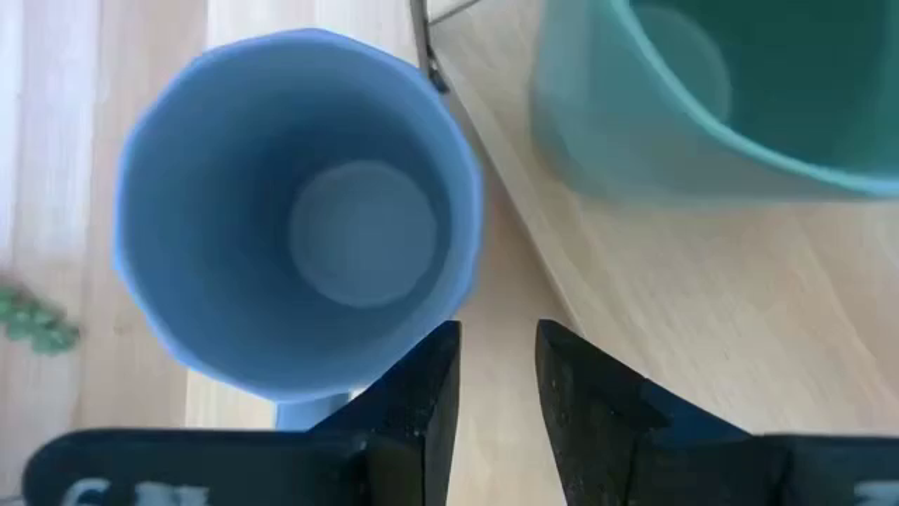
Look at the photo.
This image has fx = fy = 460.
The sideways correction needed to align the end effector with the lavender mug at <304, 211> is 3.1 in left.
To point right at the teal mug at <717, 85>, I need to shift 3.6 in right and 2.3 in up.
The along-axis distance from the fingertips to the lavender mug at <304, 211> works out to 4.1 in.
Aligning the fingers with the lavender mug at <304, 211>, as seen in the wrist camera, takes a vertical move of 0.2 in up.
